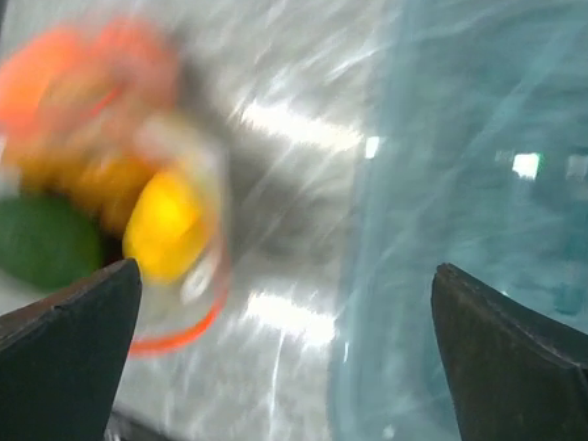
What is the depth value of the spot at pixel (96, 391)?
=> 0.121 metres
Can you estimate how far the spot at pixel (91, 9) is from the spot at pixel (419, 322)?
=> 0.375 metres
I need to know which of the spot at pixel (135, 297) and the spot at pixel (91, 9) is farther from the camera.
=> The spot at pixel (91, 9)
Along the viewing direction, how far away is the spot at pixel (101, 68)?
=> 0.328 metres
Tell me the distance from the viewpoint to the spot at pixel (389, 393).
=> 0.361 metres
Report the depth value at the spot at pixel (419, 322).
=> 0.355 metres
